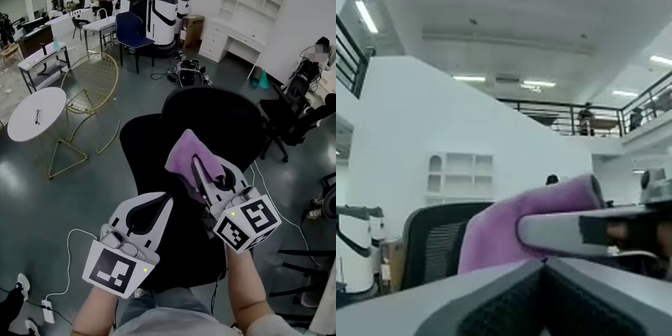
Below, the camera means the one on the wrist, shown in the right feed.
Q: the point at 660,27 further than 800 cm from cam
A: no
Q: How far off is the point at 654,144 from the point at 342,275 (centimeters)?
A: 559.3
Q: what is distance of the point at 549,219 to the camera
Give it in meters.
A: 0.160
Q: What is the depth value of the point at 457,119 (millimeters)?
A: 3433
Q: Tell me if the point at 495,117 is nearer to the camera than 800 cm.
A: yes
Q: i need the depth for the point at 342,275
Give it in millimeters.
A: 1987
